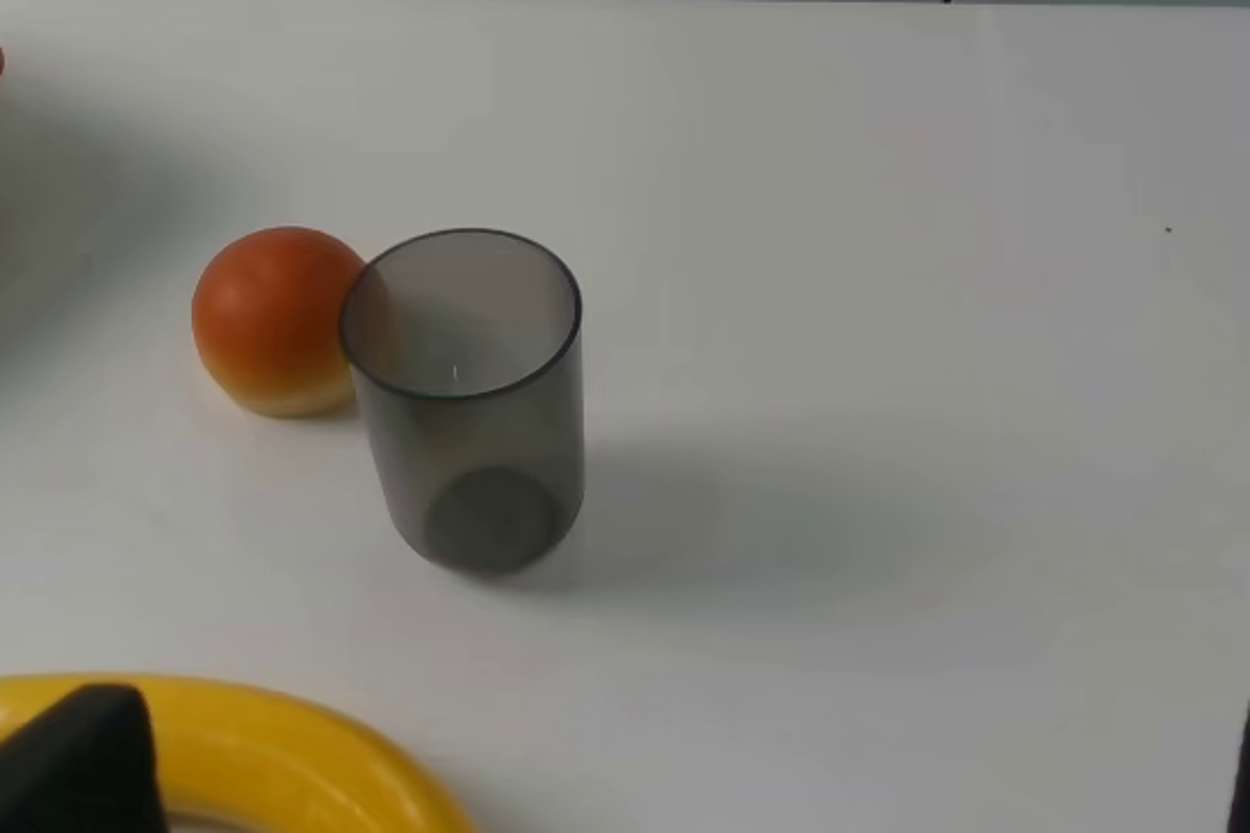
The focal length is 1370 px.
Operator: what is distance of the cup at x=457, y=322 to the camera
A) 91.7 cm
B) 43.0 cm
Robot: B
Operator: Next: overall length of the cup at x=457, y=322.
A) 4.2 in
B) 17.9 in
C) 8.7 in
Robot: A
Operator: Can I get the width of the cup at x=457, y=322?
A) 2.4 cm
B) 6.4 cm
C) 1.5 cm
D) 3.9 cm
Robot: B
